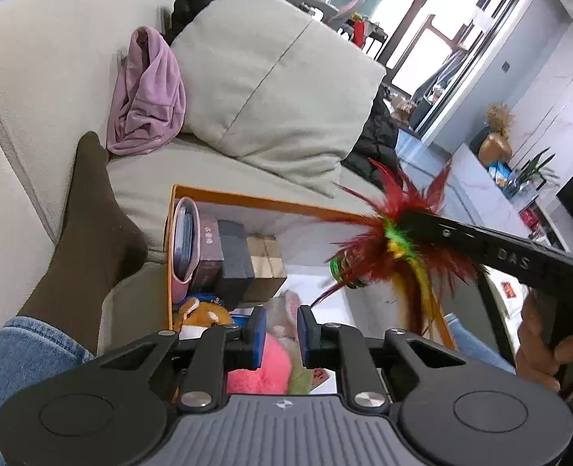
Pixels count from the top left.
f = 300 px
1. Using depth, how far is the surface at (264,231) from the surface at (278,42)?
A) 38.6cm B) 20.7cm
A
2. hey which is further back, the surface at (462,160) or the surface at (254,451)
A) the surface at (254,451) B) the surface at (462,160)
B
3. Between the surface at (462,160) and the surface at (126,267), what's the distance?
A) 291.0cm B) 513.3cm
A
